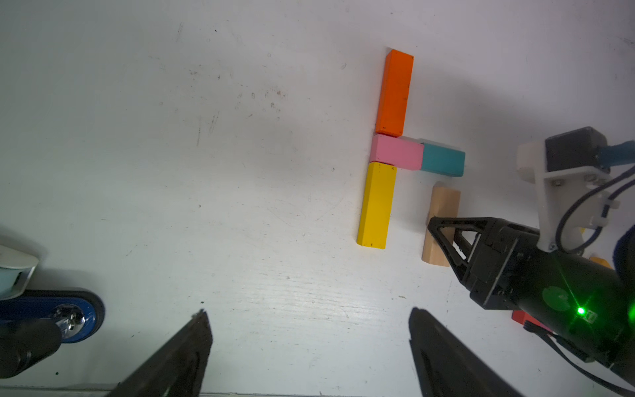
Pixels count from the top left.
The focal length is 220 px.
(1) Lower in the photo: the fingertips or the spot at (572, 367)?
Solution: the spot at (572, 367)
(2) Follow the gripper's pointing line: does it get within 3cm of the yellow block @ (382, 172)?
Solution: no
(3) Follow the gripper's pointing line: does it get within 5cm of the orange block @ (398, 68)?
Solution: no
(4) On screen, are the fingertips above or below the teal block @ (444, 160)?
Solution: below
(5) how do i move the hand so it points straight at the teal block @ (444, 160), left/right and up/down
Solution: right by 15.3cm; up by 0.4cm
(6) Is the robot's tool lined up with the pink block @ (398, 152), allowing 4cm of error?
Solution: no
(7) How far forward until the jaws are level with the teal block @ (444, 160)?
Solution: 19.0cm
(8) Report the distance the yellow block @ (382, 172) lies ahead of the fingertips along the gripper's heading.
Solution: 16.8cm
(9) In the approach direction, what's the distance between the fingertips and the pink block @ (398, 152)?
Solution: 18.2cm
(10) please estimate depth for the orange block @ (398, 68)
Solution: 25.0cm
